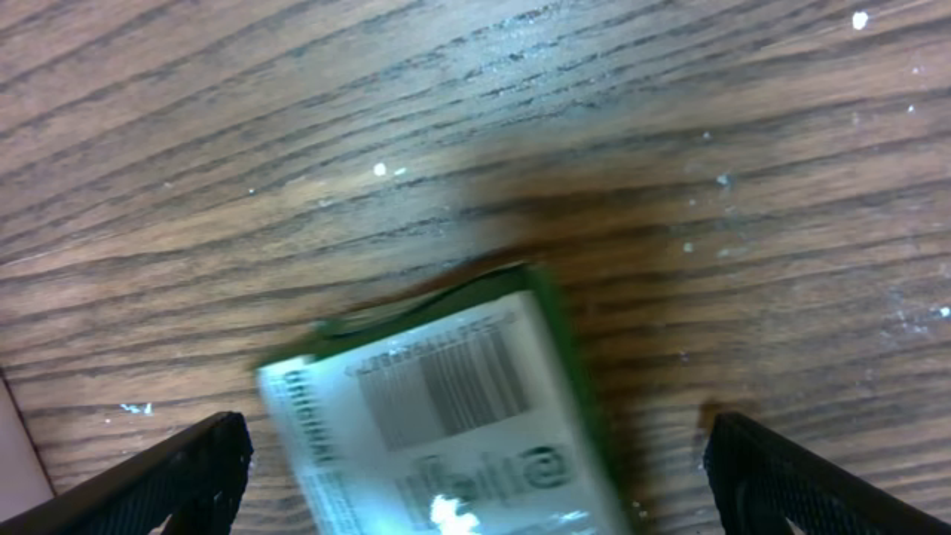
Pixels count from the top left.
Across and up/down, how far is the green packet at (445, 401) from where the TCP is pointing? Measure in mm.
Left by 5 millimeters, up by 12 millimeters

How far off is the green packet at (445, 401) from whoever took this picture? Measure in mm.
Approximately 88 millimeters

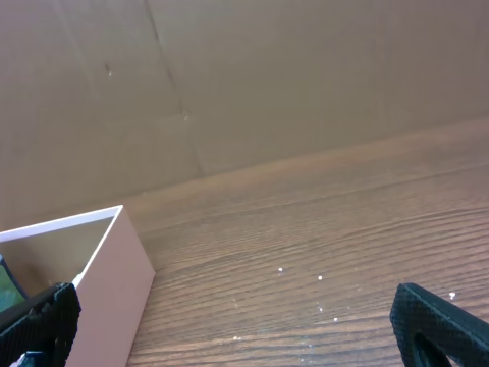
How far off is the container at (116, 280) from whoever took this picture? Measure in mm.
Approximately 326 millimeters

